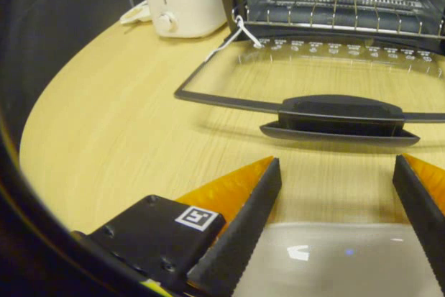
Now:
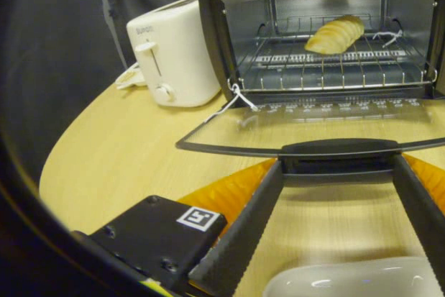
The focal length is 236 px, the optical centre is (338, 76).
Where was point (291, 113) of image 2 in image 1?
[296, 51]
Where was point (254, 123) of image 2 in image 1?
[255, 58]
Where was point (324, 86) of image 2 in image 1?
[334, 25]
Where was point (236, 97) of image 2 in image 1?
[240, 30]
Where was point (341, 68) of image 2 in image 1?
[355, 11]
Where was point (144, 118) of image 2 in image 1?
[141, 54]
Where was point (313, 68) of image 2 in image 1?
[325, 8]
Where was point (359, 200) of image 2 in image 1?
[355, 146]
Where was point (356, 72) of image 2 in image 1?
[370, 17]
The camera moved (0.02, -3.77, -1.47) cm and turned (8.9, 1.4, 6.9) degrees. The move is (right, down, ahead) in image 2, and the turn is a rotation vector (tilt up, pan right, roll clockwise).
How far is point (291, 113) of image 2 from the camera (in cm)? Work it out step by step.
Match in image 1: (296, 51)
Lens distortion: too large to triangulate
Estimated depth ≈ 29.1 cm
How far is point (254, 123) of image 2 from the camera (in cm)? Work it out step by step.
Match in image 1: (255, 58)
Lens distortion: too large to triangulate
Estimated depth ≈ 27.4 cm
